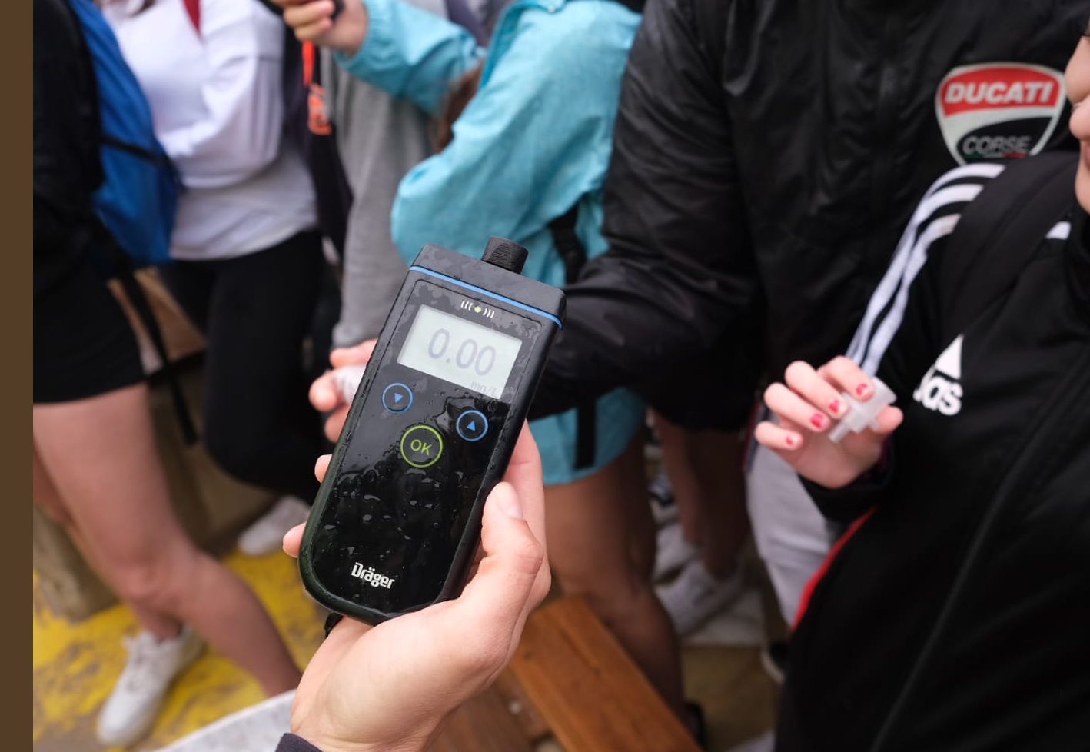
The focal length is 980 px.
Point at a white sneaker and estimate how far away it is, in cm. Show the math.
Pixel: (144, 684)
Edge pixels: (104, 743), (184, 626)
Apparent size = sqrt((184 - 104)**2 + (743 - 626)**2) = 142 px
Physical size ~ 19.0 cm
Depth = focal length * physical size / apparent size = 980 * 19.0 / 142 = 131.1 cm
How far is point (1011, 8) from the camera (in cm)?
69.3
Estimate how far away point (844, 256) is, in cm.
78.2
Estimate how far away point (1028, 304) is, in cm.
62.0
